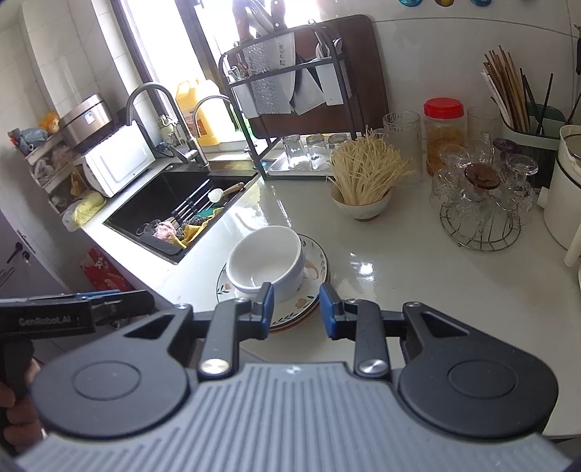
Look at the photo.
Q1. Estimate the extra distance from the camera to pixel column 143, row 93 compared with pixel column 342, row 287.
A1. I'd say 80.2 centimetres.

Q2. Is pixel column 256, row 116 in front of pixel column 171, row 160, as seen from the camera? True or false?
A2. True.

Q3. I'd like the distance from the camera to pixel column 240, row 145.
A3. That's 100.3 centimetres.

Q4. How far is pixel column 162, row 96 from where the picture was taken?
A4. Maybe 124.2 centimetres.

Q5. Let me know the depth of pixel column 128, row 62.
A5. About 107.9 centimetres.

